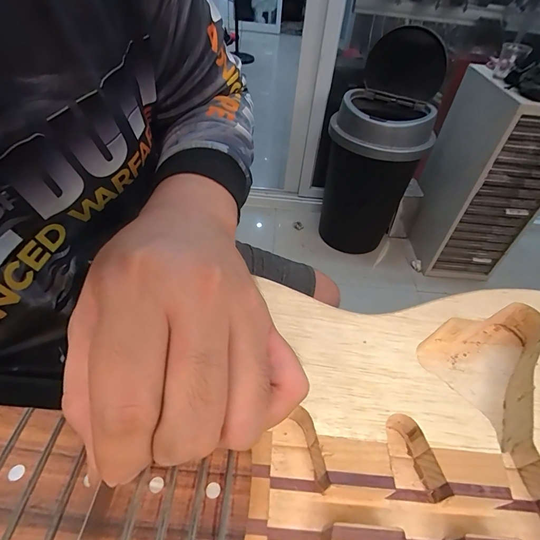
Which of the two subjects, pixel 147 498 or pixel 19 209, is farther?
pixel 19 209

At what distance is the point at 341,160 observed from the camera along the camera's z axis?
4.312 feet

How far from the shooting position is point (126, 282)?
113mm

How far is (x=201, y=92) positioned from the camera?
309 millimetres

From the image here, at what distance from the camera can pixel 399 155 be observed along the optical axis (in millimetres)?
1096

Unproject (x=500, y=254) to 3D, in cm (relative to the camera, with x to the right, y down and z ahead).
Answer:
(95.6, -6.2, 136.9)

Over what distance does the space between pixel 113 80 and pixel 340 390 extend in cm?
24.9

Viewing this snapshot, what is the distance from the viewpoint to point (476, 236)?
1.330m

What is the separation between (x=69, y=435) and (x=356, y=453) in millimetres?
137

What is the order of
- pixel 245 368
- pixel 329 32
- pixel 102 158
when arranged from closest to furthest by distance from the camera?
pixel 245 368 < pixel 102 158 < pixel 329 32

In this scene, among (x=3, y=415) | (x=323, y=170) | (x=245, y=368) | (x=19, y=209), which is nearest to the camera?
(x=245, y=368)

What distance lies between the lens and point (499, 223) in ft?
4.231

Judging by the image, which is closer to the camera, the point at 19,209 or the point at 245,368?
the point at 245,368

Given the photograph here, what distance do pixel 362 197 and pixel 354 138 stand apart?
0.267 metres

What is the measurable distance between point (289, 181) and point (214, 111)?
1404mm

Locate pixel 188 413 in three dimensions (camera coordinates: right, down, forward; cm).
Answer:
(-2.7, 4.7, 10.9)

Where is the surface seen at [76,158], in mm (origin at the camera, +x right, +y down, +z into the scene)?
(-133, -77, 227)

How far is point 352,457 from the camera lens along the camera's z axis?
0.541 ft

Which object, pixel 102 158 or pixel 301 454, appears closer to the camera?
pixel 301 454

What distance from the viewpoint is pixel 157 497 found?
0.138 m

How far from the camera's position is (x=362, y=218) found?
1400 millimetres

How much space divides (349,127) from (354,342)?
3.592 feet

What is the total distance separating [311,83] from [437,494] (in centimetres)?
140.2
